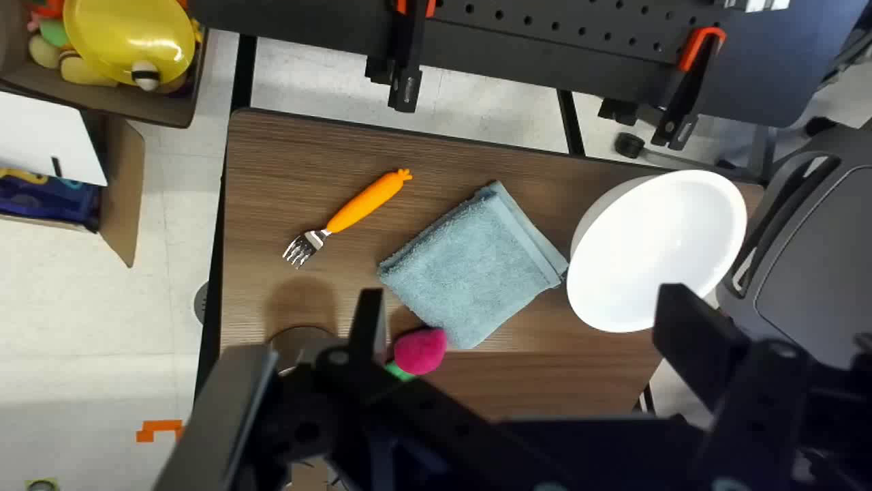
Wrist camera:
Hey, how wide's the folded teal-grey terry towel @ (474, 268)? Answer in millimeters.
around 172 mm
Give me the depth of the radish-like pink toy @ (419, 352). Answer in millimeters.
around 597 mm
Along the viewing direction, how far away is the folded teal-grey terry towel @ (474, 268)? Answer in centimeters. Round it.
around 57 cm
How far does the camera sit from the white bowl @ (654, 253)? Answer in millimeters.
around 611 mm
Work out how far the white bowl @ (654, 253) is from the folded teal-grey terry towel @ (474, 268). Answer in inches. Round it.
around 9 in
